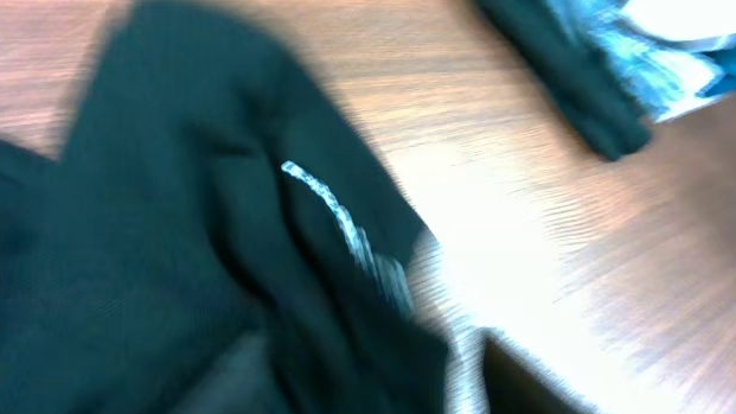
Query: What distance separates the point at [663, 375] from the camera in mm?
Result: 260 mm
Query: Estimate depth: the point at [230, 148]. Answer in mm.
Result: 190 mm
Query: Nearer to camera: the point at [569, 242], or the point at [693, 230]?
Result: The point at [569, 242]
Query: Does the point at [609, 207] appear closer to the camera than the point at [93, 222] in this picture? Answer yes or no.
Result: No
Query: What's the depth of the point at [639, 67] in this frame in mm?
Result: 292 mm
